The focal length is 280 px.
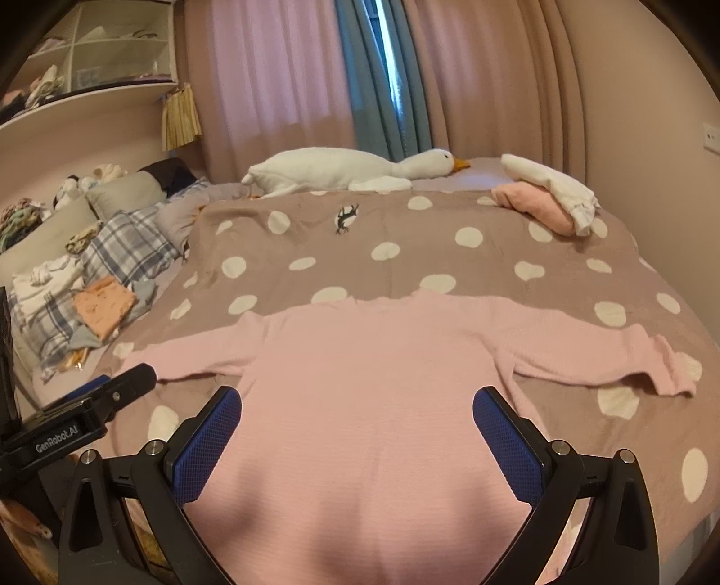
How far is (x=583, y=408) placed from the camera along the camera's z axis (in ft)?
0.730

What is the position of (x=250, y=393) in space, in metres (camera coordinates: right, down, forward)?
(-0.144, 0.113, 0.337)

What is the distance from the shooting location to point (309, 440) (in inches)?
10.64

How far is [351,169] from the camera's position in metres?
0.835

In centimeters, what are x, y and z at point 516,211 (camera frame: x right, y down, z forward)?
(39.5, -24.4, 58.8)

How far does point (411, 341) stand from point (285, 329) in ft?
0.679

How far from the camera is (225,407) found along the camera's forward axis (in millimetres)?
92

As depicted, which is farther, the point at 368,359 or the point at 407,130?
the point at 407,130

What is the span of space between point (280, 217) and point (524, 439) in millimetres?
775

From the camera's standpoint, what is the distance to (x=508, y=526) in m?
0.155

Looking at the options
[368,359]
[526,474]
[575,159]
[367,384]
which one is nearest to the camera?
[526,474]

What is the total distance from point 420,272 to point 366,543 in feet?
1.522

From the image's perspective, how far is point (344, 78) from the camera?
1083mm

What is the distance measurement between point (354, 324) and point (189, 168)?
1.788 m

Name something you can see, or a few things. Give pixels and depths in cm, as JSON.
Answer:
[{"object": "white plush goose", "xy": [351, 171], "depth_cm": 83.5}]

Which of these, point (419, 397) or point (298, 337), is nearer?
point (419, 397)

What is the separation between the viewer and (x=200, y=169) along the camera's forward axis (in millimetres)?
1465

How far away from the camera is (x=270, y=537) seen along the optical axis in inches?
7.04
